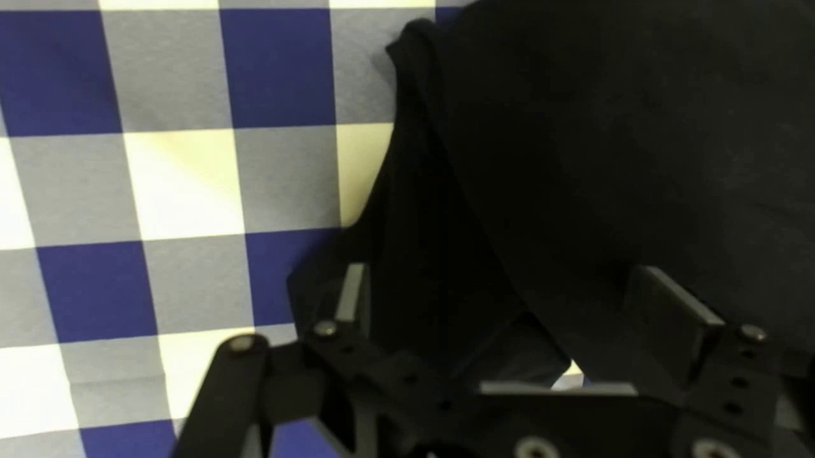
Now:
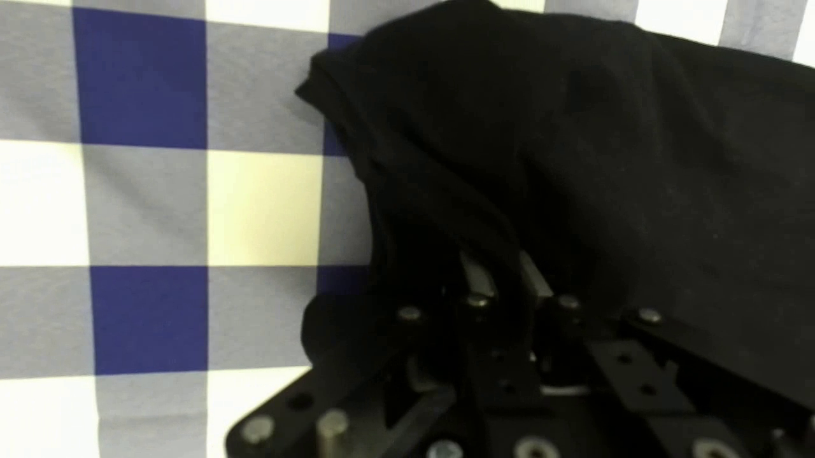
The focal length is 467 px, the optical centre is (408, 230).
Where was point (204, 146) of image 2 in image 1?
[332, 121]
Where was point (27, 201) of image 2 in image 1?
[193, 182]
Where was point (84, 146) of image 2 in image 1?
[235, 130]
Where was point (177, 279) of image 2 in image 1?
[316, 240]
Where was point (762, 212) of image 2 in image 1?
out of view
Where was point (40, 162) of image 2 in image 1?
[201, 147]
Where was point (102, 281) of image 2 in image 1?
[256, 246]
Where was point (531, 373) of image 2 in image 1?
on the gripper
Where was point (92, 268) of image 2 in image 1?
[247, 235]
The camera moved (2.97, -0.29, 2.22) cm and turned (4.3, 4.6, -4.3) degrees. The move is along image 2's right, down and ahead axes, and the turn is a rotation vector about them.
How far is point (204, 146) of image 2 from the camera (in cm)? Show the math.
Same point in image 1: (332, 121)
Lens distortion: small
Corrected for the turn = (332, 121) rotated by (-4.3, -4.6, 4.3) degrees = (302, 149)
Disparity in x = 302 - 204 = 98 px
Pixels from centre = 302 - 408 = -106 px
Depth = (focal length * move right - pixels from centre * move ahead) / disparity = (467 * 2.97 - (-106) * 2.22) / 98 = (1386.99 - (-235.32)) / 98 = 1622.31 / 98 = 16.6 cm
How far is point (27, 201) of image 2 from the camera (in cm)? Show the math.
Same point in image 1: (193, 182)
Lens distortion: small
Corrected for the turn = (193, 182) rotated by (-4.3, -4.6, 4.3) degrees = (150, 198)
Disparity in x = 150 - 27 = 123 px
Pixels from centre = 150 - 408 = -258 px
Depth = (focal length * move right - pixels from centre * move ahead) / disparity = (467 * 2.97 - (-258) * 2.22) / 123 = (1386.99 - (-572.76)) / 123 = 1959.75 / 123 = 15.9 cm
